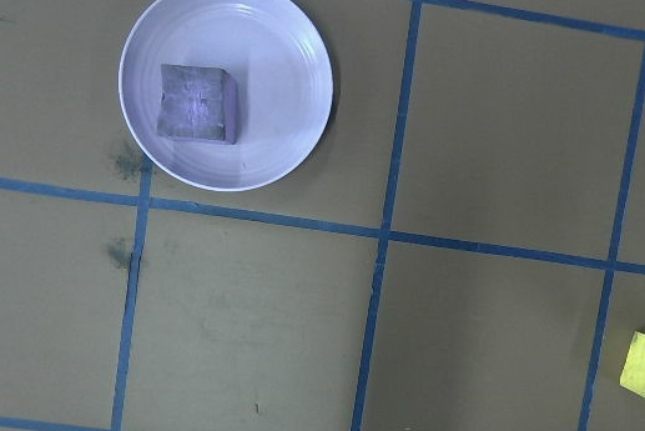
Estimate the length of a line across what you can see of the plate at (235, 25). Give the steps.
Physical size ≈ 19.9 cm
Edge pixels: (119, 84), (332, 84)
Apparent size = 332 - 119 = 213 px
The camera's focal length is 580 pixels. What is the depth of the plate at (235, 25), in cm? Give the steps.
Distance = focal length * physical size / apparent size = 580 * 19.9 / 213 = 54.2 cm
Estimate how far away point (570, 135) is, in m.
0.592
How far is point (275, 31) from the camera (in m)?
0.562
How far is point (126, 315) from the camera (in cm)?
57.4
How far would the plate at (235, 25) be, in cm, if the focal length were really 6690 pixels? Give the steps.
Distance = focal length * physical size / apparent size = 6690 * 19.9 / 213 = 625.0 cm
